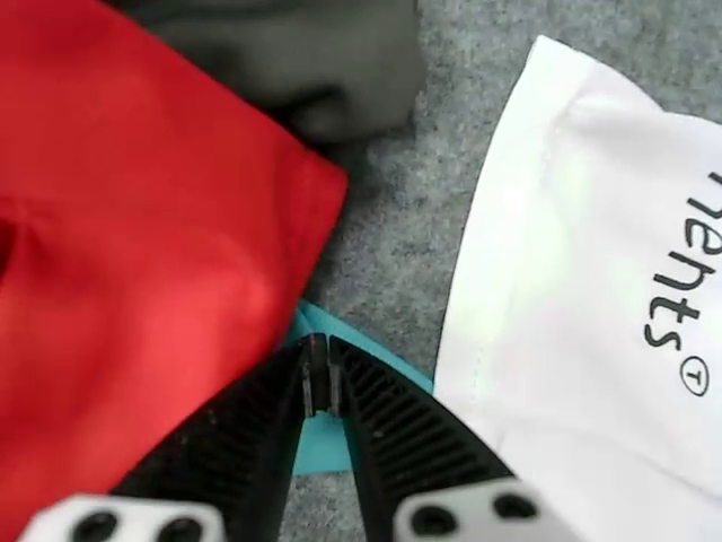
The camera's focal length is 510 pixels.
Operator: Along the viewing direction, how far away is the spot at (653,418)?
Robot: approx. 15.4 cm
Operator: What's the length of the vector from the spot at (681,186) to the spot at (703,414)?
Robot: approx. 6.9 cm
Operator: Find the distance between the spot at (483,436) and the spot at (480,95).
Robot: approx. 10.2 cm
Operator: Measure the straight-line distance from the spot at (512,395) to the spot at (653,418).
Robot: approx. 4.3 cm
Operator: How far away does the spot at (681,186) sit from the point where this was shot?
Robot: approx. 15.2 cm
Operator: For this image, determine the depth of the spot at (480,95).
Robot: approx. 15.6 cm
